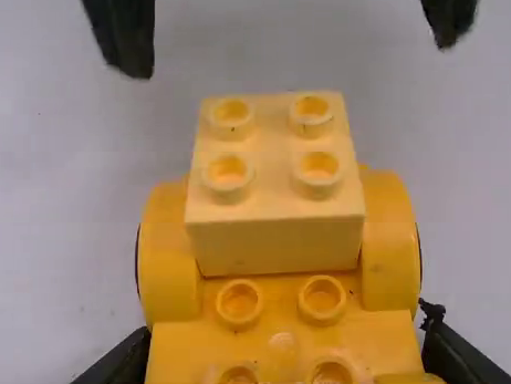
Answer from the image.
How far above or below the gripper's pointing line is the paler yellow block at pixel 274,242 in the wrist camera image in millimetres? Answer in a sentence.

According to the wrist camera, the paler yellow block at pixel 274,242 sits relative to the claw's center line at 30 millimeters up.

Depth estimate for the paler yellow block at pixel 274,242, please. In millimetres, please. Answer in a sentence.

In camera coordinates, the paler yellow block at pixel 274,242 has a depth of 78 millimeters.

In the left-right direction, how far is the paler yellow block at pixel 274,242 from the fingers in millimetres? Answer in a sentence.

Seen from the wrist camera, the paler yellow block at pixel 274,242 is offset from the fingertips by 3 millimeters to the left.

